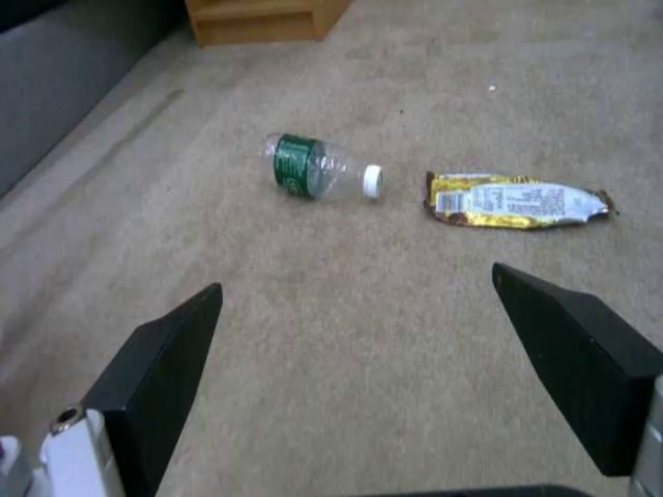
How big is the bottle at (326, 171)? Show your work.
Physical size ~ 14.9 cm
Edges: (272, 161), (382, 183)
Size in pixels = sqrt((382 - 272)**2 + (183 - 161)**2) = 112 px
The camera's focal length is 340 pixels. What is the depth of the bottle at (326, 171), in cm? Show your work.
Depth = focal length * physical size / size in pixels = 340 * 14.9 / 112 = 45.2 cm
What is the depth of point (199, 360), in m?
0.108
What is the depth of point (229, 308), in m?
0.395
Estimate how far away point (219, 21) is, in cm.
92.0
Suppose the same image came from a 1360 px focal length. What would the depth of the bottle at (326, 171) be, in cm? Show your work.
Depth = focal length * physical size / size in pixels = 1360 * 14.9 / 112 = 180.9 cm
